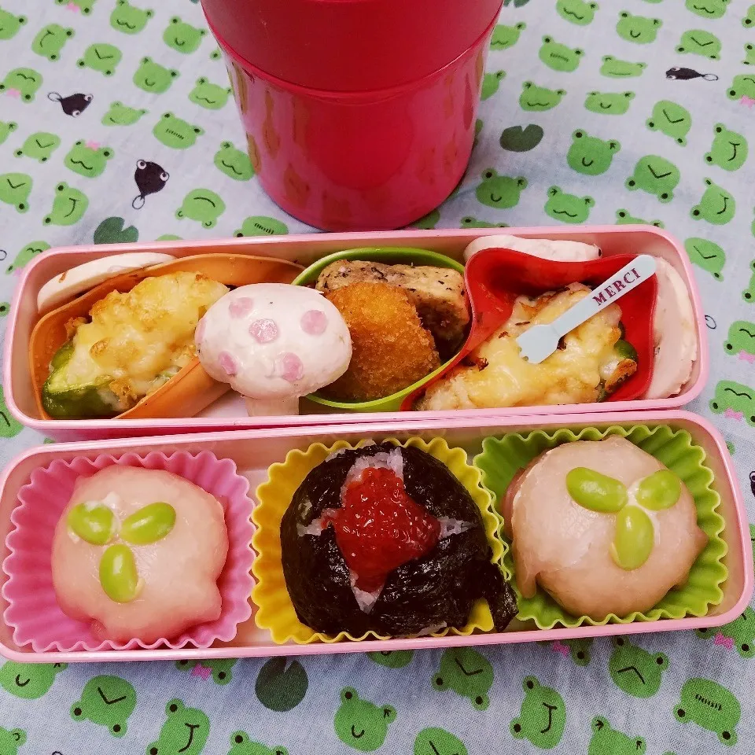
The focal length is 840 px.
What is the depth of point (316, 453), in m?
0.217
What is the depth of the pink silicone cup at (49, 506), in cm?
21.7
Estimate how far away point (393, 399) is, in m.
0.237
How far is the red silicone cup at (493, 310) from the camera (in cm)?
23.3
